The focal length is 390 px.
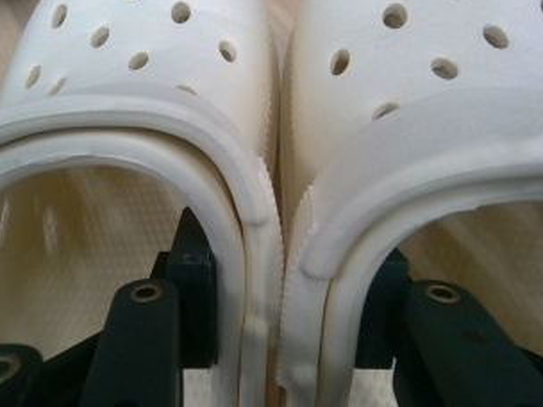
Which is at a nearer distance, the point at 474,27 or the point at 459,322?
the point at 459,322

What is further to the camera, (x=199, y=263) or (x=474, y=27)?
(x=474, y=27)

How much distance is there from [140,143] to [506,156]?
6.3 cm

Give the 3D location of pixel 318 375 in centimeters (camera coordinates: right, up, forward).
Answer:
(1.0, -3.6, 8.2)

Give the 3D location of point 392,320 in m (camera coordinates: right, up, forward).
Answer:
(0.024, -0.023, 0.079)

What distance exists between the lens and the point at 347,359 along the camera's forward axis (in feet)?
0.26

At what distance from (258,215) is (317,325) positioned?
2.5 cm

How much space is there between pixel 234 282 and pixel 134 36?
0.251ft

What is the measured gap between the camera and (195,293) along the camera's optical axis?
7.6 cm

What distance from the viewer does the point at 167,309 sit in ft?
0.21

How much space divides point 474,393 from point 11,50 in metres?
0.31

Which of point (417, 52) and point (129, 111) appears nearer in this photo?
point (129, 111)

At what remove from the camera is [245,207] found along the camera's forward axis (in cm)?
8.0

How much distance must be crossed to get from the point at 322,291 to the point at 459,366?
26mm

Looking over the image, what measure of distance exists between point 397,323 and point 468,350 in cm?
1.9

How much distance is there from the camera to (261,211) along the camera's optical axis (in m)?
0.08

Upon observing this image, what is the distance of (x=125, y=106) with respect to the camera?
0.07 metres

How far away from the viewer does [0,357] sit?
53 millimetres

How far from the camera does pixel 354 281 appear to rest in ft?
0.24

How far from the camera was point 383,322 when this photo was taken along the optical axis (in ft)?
0.26

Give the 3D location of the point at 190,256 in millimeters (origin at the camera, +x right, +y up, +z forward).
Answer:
(-16, -10, 76)
